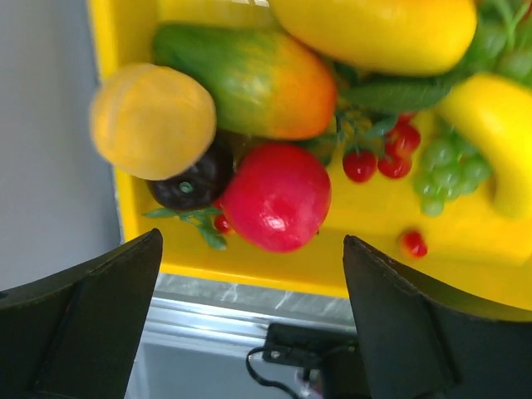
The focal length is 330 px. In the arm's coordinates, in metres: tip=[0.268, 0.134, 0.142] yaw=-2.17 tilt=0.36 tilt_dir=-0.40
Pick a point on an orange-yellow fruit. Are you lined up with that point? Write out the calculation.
Orange-yellow fruit: at (152, 121)
Going straight down, the gripper lands at: (264, 177)
Offset right in the picture ≈ -0.053 m
Offset up in the picture ≈ 0.042 m
Picture right, in the arm's axes = (cos(yaw), sin(yaw)) = (cos(-2.17), sin(-2.17)) = (-0.564, -0.826)
Picture up, in the arm's axes = (-sin(yaw), cos(yaw)) = (0.826, -0.564)
Move = offset right × picture right + offset up × picture up = -0.053 × (-0.564, -0.826) + 0.042 × (0.826, -0.564) = (0.065, 0.020) m
Target = tip + move = (0.268, 0.134) + (0.065, 0.020) = (0.333, 0.154) m
Length of the move = √(0.065² + 0.020²) = 0.068 m
Lined up (within 0.02 m)? 0.068 ≥ 0.02, so no
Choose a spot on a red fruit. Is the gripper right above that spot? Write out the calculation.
Red fruit: at (276, 197)
Going straight down, the gripper lands at: (264, 177)
Offset right in the picture ≈ 0.009 m
Offset up in the picture ≈ -0.011 m
Picture right, in the arm's axes = (cos(yaw), sin(yaw)) = (cos(-2.17), sin(-2.17)) = (-0.564, -0.826)
Picture up, in the arm's axes = (-sin(yaw), cos(yaw)) = (0.826, -0.564)
Move = offset right × picture right + offset up × picture up = 0.009 × (-0.564, -0.826) + (-0.011) × (0.826, -0.564) = (-0.014, -0.001) m
Target = tip + move = (0.268, 0.134) + (-0.014, -0.001) = (0.254, 0.133) m
Length of the move = √((-0.014)² + (-0.001)²) = 0.014 m
Lined up (within 0.02 m)? 0.014 < 0.02, so yes
